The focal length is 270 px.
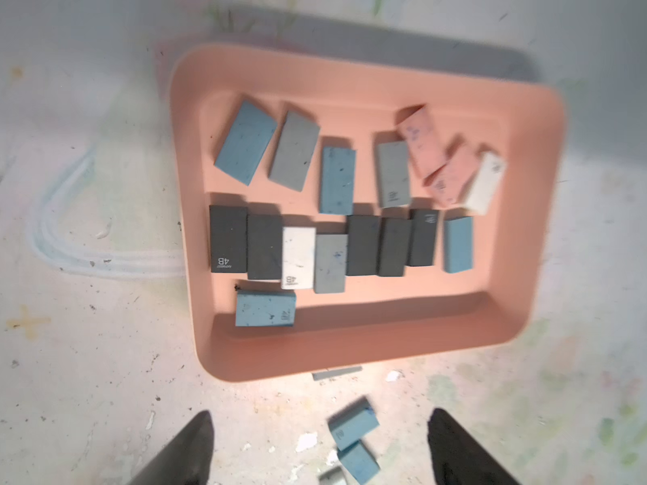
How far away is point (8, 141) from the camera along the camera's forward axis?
0.161 meters

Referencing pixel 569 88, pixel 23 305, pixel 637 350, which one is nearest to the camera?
pixel 23 305

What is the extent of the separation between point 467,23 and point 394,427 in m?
0.340

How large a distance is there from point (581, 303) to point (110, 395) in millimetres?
467

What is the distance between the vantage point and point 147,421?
0.673ft

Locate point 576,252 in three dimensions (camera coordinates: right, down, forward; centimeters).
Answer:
(26.8, 1.0, 29.1)

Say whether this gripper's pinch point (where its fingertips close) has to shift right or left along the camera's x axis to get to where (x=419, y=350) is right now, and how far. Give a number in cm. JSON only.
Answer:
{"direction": "right", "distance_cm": 7.7}

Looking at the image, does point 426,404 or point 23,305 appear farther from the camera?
point 426,404

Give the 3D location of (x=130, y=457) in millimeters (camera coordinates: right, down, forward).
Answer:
(-156, 162, 206)

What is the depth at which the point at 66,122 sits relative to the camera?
0.548ft

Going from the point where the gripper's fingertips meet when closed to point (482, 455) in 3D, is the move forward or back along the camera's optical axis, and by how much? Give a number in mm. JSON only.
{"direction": "back", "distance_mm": 24}

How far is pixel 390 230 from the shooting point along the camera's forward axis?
21.4 cm

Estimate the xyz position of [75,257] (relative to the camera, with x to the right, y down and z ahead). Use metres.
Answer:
(-0.165, 0.009, 0.178)

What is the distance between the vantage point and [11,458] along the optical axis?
185 millimetres

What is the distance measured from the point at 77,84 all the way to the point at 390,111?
0.202 m

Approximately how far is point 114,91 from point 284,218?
0.414 feet

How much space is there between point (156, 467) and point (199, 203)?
146 millimetres

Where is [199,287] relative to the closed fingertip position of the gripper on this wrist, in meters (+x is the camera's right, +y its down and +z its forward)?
(-0.081, -0.028, 0.085)

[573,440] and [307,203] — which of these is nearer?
[307,203]

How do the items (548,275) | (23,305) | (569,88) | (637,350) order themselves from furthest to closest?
(637,350), (548,275), (569,88), (23,305)

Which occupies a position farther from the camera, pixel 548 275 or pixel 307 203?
pixel 548 275

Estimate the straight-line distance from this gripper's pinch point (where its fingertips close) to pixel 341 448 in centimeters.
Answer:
20.1

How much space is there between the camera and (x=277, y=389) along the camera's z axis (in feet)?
0.750

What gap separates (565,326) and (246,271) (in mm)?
355

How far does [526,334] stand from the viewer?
292 mm

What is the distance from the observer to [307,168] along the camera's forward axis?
19.5 cm

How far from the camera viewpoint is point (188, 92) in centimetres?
16.7
